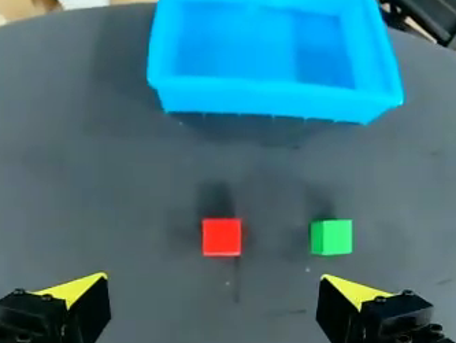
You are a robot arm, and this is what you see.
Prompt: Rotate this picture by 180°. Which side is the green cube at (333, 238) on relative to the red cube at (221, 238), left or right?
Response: Left

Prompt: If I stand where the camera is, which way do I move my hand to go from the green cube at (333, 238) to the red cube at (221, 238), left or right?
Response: Left

